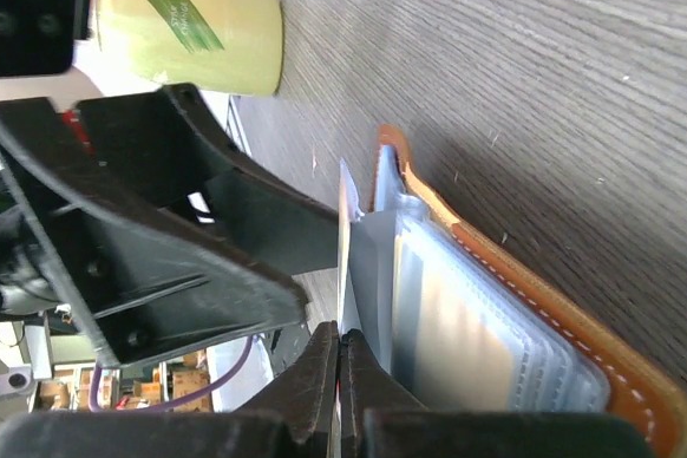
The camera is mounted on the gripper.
(1) how much to nudge the hand left or right for the leather at pixel <646, 398>
Give it in cm. No need to be exact. Don't use digits.
Solution: right: six centimetres
